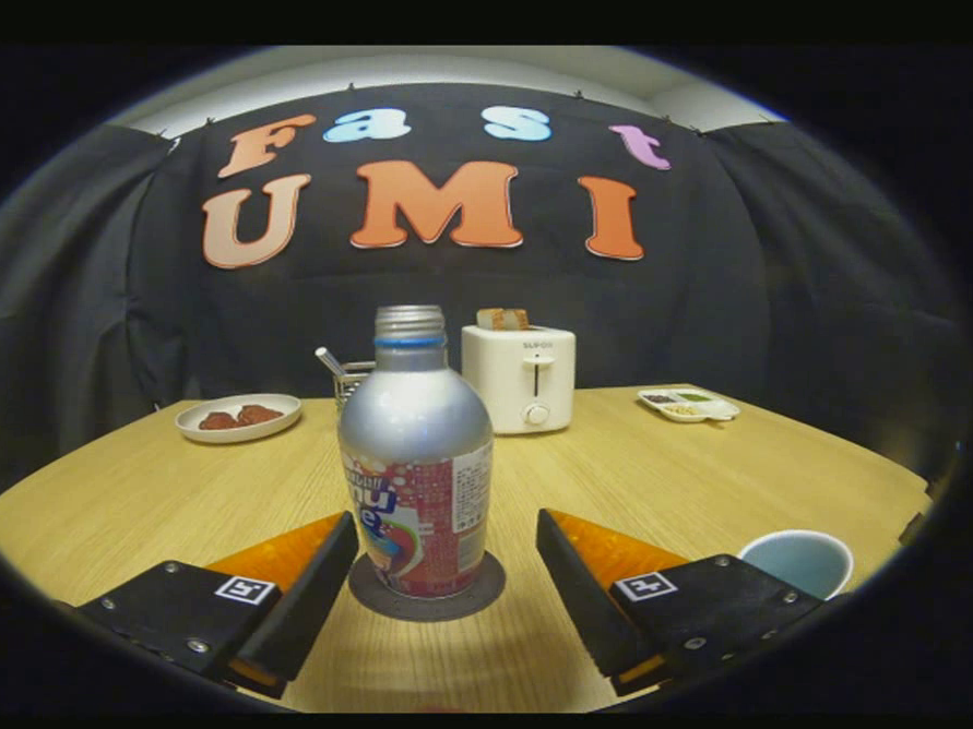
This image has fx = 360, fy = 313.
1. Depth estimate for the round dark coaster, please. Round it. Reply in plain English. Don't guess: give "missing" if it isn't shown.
The round dark coaster appears at a camera distance of 7 in.
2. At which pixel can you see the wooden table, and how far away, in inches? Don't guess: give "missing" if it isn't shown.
656,479, 13 in
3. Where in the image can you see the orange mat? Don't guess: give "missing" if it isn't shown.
missing
